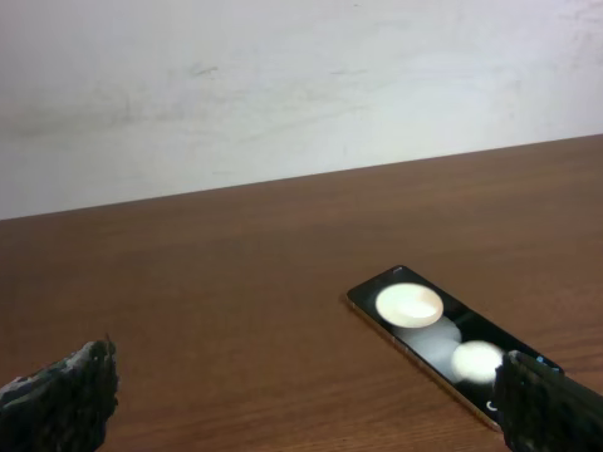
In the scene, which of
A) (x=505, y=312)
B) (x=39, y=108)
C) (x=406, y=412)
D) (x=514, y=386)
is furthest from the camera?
(x=39, y=108)

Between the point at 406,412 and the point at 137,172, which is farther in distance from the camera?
the point at 137,172

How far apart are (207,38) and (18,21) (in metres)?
0.216

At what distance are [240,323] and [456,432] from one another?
19.2 cm

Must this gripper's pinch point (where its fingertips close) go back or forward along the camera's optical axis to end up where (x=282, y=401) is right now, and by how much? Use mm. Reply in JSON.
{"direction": "forward", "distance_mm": 191}

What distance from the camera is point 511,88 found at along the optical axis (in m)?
0.594

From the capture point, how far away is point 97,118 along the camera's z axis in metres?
0.546

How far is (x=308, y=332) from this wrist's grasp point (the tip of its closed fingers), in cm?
25.3

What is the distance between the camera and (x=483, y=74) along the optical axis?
57.9cm

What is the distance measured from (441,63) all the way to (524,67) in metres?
0.129

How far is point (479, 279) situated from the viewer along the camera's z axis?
1.229ft

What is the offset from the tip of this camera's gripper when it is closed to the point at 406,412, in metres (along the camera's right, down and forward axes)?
(0.068, 0.090, 0.172)

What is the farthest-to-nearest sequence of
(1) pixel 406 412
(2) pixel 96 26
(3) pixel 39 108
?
(3) pixel 39 108 → (2) pixel 96 26 → (1) pixel 406 412

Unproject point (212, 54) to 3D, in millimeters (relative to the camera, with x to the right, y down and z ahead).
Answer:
(-113, -220, 525)

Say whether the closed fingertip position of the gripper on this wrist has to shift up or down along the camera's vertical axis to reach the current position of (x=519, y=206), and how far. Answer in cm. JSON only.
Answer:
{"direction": "up", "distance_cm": 5.7}

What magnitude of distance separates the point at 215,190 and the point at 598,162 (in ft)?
1.814

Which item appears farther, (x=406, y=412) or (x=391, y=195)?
(x=391, y=195)

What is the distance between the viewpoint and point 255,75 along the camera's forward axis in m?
0.544

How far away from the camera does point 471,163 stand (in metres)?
0.603

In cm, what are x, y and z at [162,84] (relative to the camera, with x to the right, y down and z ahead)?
(-18.1, -18.4, 53.5)

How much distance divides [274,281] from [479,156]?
0.406 m

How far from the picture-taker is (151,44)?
1.676 ft

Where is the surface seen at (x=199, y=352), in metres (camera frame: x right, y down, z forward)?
(-0.084, 0.104, 0.336)

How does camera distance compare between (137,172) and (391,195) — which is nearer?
(391,195)

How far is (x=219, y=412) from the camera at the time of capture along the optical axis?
11.19 inches

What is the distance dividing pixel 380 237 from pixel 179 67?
1.100 ft

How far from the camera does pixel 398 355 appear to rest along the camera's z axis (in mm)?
308
